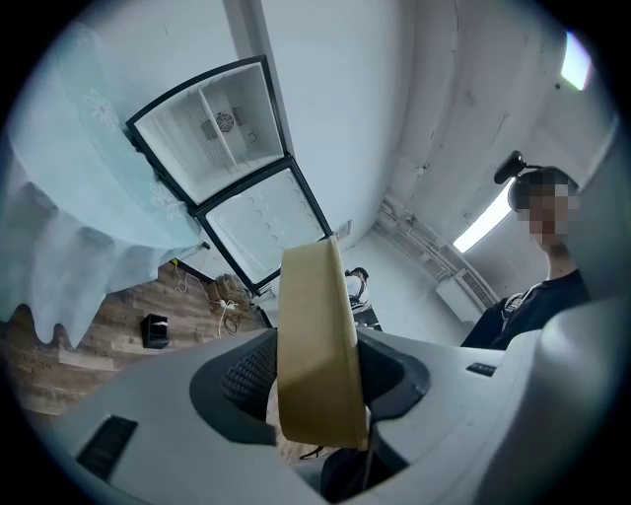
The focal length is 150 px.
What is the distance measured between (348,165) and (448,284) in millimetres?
2536

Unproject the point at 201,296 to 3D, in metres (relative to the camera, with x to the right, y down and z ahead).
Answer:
(-1.191, 0.459, 1.299)

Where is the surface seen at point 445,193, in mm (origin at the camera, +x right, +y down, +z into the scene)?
(1755, -799, 1570)

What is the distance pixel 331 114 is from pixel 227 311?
84.00 inches

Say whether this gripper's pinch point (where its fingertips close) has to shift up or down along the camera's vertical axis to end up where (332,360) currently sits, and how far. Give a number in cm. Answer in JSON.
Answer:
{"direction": "down", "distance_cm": 2.0}

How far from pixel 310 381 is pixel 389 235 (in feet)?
10.953

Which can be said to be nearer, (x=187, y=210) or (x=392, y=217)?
(x=187, y=210)

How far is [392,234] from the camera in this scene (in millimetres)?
2892

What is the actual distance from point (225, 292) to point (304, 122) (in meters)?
1.811

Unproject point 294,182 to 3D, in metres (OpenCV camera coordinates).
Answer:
(-0.090, -0.293, 0.588)

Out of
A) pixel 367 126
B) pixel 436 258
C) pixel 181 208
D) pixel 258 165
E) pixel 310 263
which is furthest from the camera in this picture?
pixel 436 258

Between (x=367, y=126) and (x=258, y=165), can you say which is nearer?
(x=258, y=165)

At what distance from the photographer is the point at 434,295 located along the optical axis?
238.4 centimetres

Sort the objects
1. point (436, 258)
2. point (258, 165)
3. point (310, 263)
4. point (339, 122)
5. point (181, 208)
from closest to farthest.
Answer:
point (310, 263)
point (181, 208)
point (258, 165)
point (339, 122)
point (436, 258)

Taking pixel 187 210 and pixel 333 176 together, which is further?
pixel 333 176

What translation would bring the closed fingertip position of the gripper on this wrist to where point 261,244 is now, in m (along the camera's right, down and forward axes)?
(-0.234, -0.089, 0.490)

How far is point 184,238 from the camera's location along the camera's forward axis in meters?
0.380

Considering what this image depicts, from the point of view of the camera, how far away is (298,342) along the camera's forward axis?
9.7 cm

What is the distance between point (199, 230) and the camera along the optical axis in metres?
0.500

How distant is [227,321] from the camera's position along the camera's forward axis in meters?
1.422

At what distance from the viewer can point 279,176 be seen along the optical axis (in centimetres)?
55.5

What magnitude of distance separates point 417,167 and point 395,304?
2.226 metres

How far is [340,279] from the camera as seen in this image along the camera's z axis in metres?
0.114

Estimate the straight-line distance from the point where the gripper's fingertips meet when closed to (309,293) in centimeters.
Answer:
2.6

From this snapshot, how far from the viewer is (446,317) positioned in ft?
7.050

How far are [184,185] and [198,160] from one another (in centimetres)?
20.1

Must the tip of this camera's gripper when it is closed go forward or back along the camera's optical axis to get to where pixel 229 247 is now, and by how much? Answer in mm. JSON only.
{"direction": "forward", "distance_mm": 417}
